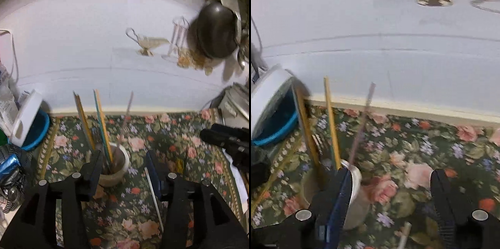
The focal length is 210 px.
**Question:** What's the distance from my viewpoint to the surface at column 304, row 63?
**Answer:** About 0.472 metres

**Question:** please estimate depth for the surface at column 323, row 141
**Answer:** About 0.481 metres

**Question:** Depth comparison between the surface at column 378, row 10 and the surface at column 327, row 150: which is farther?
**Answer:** The surface at column 327, row 150

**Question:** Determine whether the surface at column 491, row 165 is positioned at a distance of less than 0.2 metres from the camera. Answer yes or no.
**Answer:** No

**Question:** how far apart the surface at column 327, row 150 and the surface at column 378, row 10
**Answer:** About 0.304 metres

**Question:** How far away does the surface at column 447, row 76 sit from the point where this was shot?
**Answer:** About 0.355 metres

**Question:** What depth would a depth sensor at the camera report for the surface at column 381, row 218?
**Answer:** About 0.329 metres

